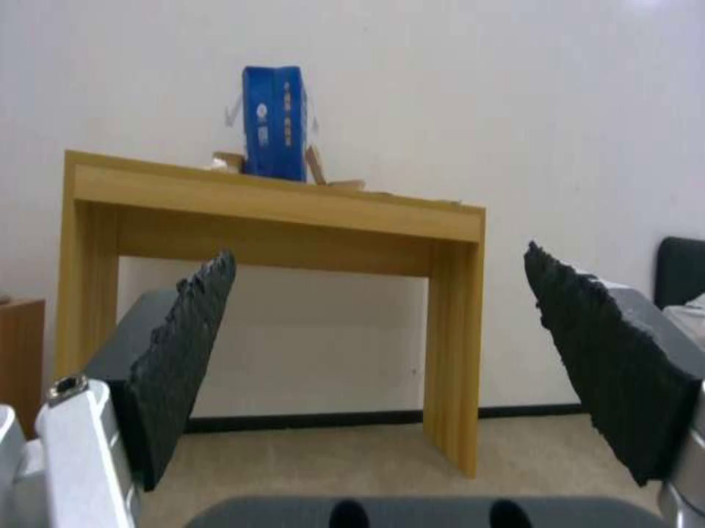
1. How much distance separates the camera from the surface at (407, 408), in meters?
1.748 m
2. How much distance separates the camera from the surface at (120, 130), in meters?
1.443 m
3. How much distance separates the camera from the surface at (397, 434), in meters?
1.614 m
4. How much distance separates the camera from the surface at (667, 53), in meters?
2.191 m
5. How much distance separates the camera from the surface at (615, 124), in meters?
2.093 m
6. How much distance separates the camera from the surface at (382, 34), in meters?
1.722 m
